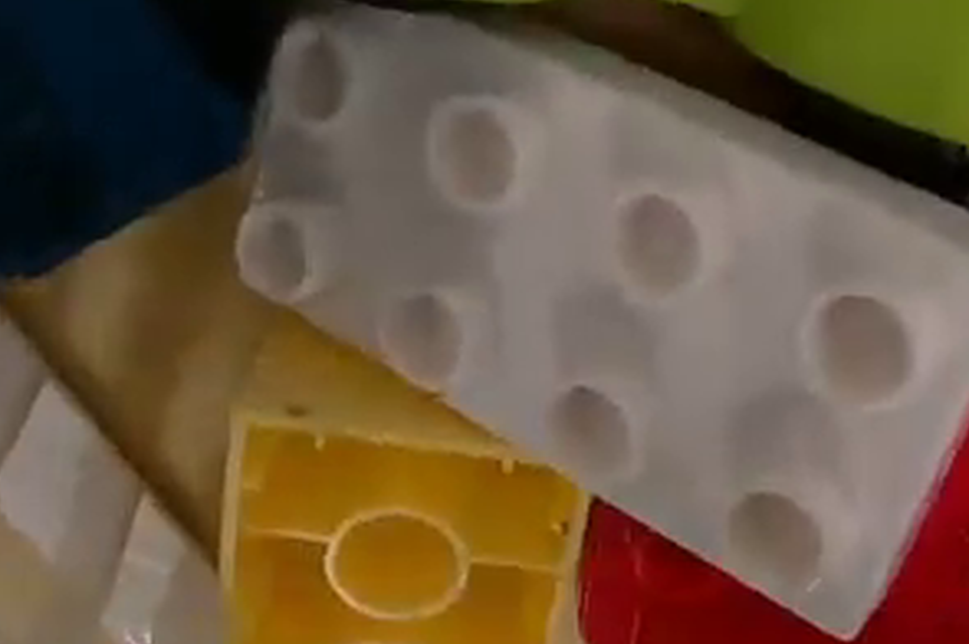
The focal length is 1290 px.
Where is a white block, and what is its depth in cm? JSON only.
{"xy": [619, 277], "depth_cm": 10.0}
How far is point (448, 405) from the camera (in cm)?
11.5
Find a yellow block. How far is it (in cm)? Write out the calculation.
Pixel: (392, 625)
Edge pixels: (224, 555), (558, 610)
Size in the image = sqrt((558 - 224)**2 + (610 - 555)**2) = 338 px
Real size ~ 3.2 cm
Depth = focal length * real size / size in the image = 1290 * 3.2 / 338 = 12.2 cm
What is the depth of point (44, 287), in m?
0.134
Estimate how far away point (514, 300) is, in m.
0.104
